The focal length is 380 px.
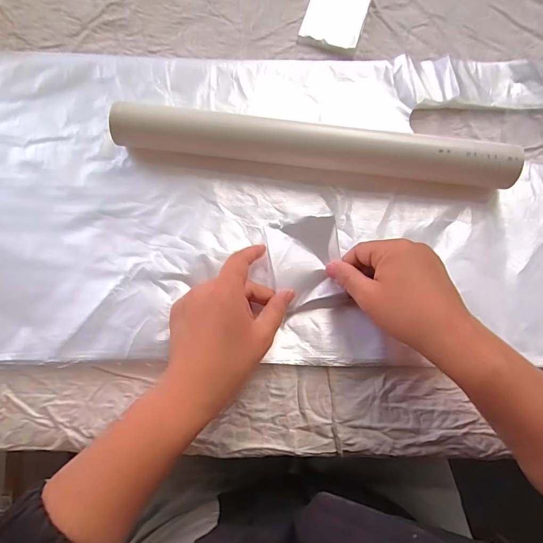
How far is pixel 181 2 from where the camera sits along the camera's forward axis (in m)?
0.422

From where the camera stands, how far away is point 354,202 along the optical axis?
1.175ft

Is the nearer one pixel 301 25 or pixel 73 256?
pixel 73 256

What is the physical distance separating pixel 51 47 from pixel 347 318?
40.9 cm

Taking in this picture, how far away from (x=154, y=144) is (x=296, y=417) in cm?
27.3

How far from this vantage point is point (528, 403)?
0.234 m

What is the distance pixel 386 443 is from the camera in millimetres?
314

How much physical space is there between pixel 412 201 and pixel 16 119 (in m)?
0.387

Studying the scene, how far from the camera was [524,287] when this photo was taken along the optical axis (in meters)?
0.331

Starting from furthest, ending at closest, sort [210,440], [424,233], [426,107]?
1. [426,107]
2. [424,233]
3. [210,440]

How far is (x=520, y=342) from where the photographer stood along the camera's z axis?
0.318 metres

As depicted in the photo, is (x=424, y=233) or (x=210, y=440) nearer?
(x=210, y=440)

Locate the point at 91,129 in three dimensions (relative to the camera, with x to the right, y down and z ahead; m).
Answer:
(-0.174, -0.137, 0.370)

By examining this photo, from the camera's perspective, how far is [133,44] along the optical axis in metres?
0.406

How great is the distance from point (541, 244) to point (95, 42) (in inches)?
19.08

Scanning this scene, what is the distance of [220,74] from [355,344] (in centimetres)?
29.3

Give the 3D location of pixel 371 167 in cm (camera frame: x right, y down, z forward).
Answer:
(9.3, -9.6, 35.4)

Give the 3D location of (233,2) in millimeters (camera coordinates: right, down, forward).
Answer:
(-42, -299, 425)

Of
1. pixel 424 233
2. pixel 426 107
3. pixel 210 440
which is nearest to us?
pixel 210 440

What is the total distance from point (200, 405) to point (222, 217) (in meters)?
0.166

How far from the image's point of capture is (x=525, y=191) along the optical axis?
0.357 meters

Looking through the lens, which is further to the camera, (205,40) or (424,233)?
(205,40)

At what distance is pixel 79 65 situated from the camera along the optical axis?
38.3 cm
